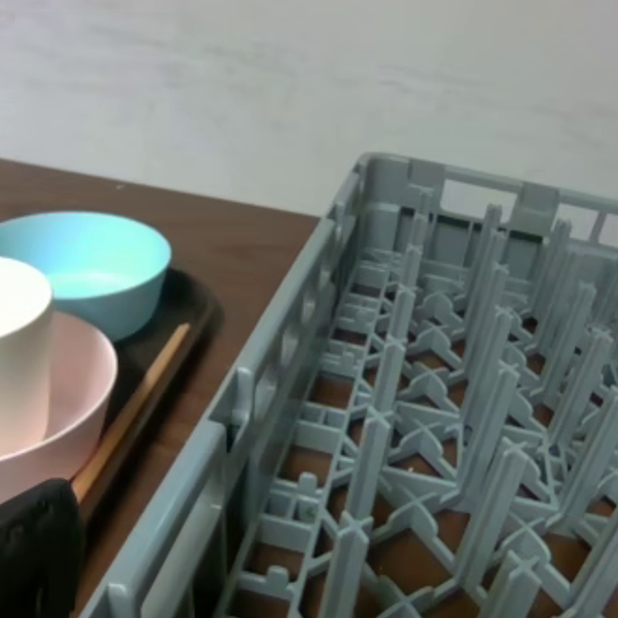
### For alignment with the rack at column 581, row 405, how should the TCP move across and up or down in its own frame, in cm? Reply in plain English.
The in-plane displacement from the gripper axis to the rack at column 581, row 405 amounts to 12.4 cm right and 13.0 cm down.

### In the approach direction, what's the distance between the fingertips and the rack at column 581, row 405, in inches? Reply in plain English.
The fingertips would draw even with the rack at column 581, row 405 after a forward move of 9.1 in.

